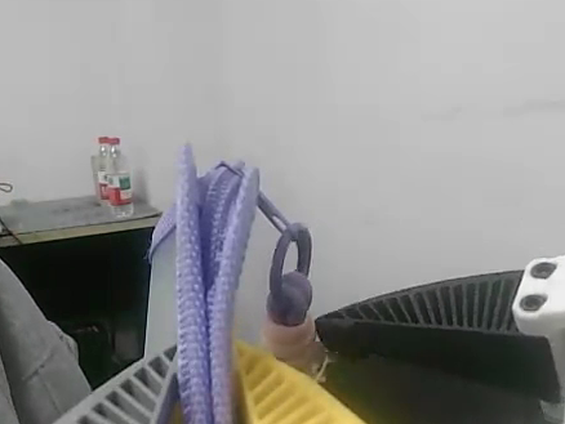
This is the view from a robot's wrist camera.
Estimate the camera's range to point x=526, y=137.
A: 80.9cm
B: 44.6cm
A

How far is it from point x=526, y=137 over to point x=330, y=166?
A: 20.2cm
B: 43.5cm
B

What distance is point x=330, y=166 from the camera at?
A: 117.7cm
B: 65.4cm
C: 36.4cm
A

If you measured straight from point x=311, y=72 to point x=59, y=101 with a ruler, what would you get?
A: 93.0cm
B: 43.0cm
A

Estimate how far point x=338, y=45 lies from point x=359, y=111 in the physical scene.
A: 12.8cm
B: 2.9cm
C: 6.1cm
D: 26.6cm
A

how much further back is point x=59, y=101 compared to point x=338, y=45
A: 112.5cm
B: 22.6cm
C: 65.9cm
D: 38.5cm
C

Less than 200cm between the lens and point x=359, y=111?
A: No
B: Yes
B

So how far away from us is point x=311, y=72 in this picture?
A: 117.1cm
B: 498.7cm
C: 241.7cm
A

